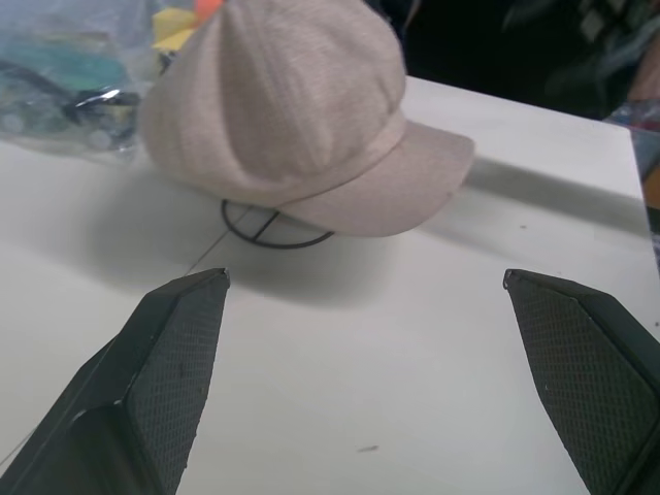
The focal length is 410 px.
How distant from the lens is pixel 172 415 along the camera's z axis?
0.068 m

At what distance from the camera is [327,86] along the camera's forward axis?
242 mm

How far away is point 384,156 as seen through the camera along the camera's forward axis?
0.901ft

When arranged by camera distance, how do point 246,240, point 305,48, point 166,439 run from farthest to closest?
1. point 246,240
2. point 305,48
3. point 166,439

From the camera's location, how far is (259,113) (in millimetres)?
241

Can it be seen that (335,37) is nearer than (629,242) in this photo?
Yes

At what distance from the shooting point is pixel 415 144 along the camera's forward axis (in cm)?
28.8

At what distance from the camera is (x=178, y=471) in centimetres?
7.1

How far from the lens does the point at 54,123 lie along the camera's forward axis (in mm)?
461

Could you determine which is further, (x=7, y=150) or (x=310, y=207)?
(x=7, y=150)

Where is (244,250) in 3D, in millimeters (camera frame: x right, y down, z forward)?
(-74, 1, 354)

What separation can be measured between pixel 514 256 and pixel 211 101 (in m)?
0.292

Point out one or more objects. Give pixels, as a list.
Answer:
- black wire hat stand [282, 245]

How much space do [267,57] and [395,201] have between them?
0.115m

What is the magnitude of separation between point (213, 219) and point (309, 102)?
0.182 metres

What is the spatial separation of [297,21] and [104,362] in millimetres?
235

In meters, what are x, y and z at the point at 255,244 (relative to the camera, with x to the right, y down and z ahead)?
(-0.066, -0.004, 0.358)

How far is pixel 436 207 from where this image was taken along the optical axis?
0.257 m
